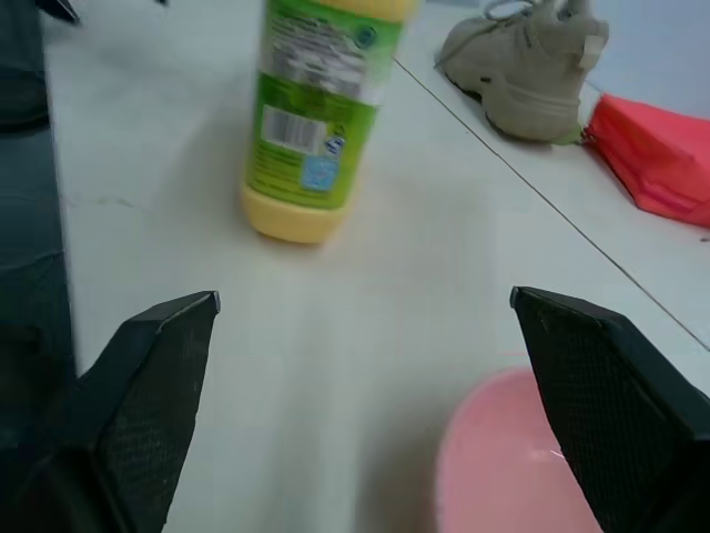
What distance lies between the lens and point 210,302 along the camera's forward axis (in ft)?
0.323

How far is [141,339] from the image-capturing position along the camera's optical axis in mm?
69

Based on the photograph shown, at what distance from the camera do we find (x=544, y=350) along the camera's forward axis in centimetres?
9.1

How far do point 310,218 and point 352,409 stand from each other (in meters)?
0.109

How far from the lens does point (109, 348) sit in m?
0.068

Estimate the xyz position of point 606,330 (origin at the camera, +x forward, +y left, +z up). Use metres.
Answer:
(0.071, -0.042, -0.010)

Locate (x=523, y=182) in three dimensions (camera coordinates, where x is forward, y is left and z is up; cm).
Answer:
(39.5, -15.6, 7.5)

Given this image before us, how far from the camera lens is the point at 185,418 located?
82 millimetres

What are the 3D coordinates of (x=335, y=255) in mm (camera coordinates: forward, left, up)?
(271, 9, 6)

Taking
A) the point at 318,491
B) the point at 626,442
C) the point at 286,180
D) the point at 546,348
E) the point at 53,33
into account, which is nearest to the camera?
the point at 626,442

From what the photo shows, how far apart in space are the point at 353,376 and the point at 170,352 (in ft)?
0.499

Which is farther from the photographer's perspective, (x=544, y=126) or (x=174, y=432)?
(x=544, y=126)

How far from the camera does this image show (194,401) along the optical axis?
0.286 feet

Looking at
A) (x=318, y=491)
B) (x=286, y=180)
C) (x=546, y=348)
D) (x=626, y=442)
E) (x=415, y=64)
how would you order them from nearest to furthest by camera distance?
(x=626, y=442)
(x=546, y=348)
(x=318, y=491)
(x=286, y=180)
(x=415, y=64)

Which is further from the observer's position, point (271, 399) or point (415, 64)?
point (415, 64)

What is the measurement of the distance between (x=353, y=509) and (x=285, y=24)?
0.200 m

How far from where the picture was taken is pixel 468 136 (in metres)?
0.432

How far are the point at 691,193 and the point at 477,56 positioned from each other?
0.837 ft

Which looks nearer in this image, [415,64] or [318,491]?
[318,491]

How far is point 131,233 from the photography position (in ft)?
0.806

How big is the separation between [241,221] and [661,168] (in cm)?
40.2

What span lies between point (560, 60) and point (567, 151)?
93mm

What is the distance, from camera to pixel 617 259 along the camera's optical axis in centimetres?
35.2
